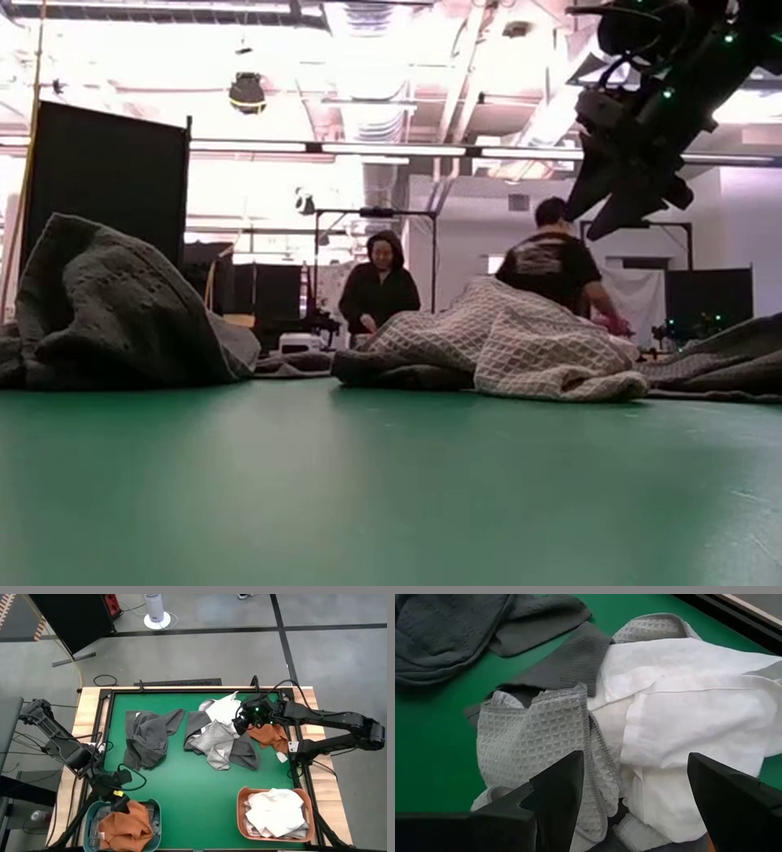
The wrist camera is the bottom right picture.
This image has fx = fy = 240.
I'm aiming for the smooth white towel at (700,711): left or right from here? Pretty sure it's right.
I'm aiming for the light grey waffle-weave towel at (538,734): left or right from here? Pretty sure it's left.
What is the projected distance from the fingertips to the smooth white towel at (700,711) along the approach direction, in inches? Something like 3.5in.
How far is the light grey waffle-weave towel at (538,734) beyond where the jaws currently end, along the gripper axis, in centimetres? Around 8.5cm to go.
